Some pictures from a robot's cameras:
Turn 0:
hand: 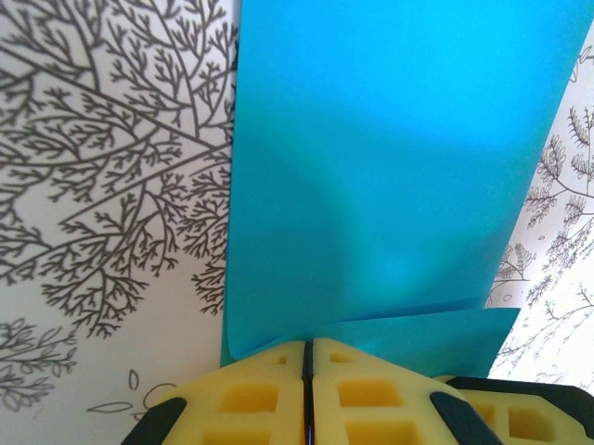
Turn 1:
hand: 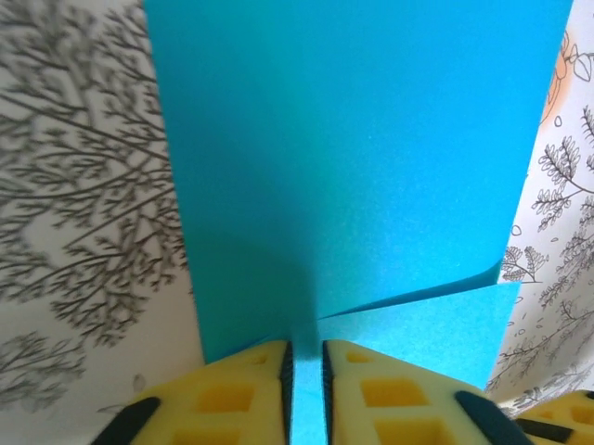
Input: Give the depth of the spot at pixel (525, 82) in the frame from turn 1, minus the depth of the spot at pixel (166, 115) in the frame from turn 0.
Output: 1.6 inches
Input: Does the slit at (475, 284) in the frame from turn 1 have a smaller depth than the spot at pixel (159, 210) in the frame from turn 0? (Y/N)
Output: N
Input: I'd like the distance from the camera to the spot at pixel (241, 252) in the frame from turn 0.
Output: 2.9 inches
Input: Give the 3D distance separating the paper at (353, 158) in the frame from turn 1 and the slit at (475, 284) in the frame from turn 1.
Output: 2.9 inches
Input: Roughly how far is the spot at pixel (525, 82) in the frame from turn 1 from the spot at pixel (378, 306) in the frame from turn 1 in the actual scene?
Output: 2.9 inches
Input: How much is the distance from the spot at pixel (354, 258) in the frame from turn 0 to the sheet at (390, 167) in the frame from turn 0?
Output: 0.9 inches
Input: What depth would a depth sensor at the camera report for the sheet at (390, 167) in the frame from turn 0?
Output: 3.4 inches
